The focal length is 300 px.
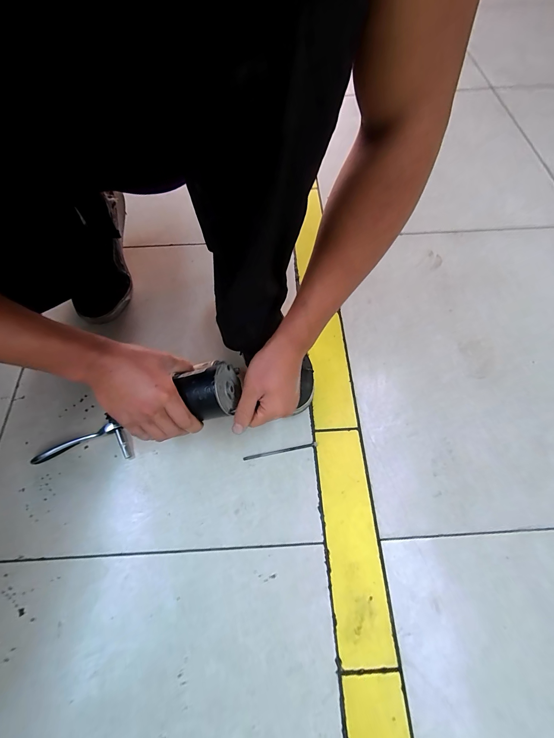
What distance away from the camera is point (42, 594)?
1.320 ft

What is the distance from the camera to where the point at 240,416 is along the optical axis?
37.3 cm

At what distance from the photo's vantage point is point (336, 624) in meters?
0.389

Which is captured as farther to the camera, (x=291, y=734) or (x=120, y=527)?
(x=120, y=527)

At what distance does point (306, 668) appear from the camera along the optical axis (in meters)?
0.370

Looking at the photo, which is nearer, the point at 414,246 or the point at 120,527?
the point at 120,527

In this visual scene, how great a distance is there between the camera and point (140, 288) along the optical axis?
0.621m

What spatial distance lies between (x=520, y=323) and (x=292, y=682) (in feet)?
2.265

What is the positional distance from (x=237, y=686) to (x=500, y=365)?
63.3 cm

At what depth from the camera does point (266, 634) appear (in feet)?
1.261

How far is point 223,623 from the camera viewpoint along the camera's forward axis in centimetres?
38.7

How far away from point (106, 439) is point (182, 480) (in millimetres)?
148

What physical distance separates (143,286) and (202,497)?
441 millimetres

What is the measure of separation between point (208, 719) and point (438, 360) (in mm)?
609

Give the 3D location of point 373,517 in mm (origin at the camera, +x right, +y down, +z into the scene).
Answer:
(145, 222, 443)

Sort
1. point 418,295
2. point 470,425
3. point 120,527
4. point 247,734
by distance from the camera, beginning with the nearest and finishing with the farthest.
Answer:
1. point 247,734
2. point 120,527
3. point 470,425
4. point 418,295

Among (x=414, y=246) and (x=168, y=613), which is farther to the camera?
(x=414, y=246)

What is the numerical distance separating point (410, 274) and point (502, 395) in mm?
293

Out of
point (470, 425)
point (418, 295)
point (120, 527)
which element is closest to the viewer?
point (120, 527)

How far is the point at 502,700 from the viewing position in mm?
356

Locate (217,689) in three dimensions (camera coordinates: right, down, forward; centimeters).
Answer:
(-7.2, 38.9, 36.0)

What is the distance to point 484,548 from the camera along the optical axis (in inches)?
16.87

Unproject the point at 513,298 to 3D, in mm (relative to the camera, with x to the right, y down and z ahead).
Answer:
(479, -144, 601)
